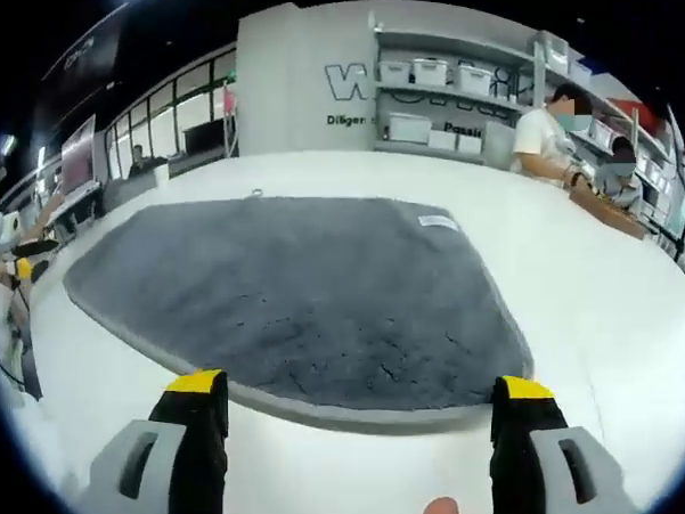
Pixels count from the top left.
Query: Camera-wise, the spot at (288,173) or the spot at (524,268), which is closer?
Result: the spot at (524,268)
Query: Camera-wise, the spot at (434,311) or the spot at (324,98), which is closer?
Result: the spot at (434,311)
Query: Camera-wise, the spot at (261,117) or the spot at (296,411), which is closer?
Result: the spot at (296,411)
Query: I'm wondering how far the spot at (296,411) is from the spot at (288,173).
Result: approx. 61.9 centimetres
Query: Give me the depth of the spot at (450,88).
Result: approx. 146.3 centimetres
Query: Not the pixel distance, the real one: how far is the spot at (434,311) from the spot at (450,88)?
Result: approx. 208.1 centimetres
